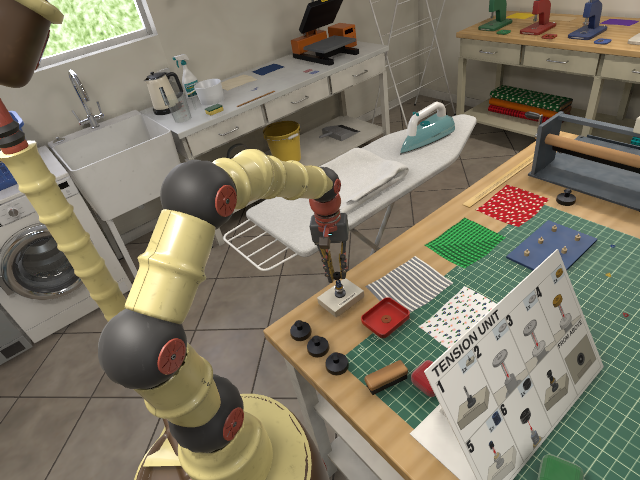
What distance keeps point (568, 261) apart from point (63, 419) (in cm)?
224.6

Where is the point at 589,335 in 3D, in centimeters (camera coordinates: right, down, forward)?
(58.7, 20.8, 95.6)

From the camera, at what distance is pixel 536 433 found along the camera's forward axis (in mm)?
862

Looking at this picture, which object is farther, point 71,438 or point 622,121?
point 622,121

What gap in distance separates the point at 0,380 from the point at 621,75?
383.8 cm

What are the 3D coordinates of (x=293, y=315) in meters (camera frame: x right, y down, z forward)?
(-0.075, 0.214, 1.245)

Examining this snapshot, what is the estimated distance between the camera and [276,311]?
2.432 meters

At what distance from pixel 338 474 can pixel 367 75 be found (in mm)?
2594

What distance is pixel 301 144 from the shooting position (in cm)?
361.4

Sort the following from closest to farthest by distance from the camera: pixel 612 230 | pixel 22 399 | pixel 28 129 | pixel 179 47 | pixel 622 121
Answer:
pixel 612 230 < pixel 22 399 < pixel 28 129 < pixel 179 47 < pixel 622 121

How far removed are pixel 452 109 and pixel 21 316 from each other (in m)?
3.759

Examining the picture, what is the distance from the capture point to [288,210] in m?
1.603

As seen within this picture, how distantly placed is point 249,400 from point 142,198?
1.855 meters

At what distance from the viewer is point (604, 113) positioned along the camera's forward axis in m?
3.273

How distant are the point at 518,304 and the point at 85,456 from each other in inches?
76.85

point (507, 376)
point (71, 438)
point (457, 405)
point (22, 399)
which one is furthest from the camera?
point (22, 399)

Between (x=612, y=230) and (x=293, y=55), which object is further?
(x=293, y=55)

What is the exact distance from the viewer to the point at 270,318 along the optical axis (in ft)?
7.869

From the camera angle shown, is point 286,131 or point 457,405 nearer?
point 457,405

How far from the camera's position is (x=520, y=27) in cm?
304.6

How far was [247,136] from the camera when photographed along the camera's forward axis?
137.02 inches

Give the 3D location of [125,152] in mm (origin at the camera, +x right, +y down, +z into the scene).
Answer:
(-1038, -467, 2341)

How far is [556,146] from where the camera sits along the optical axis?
1502 millimetres
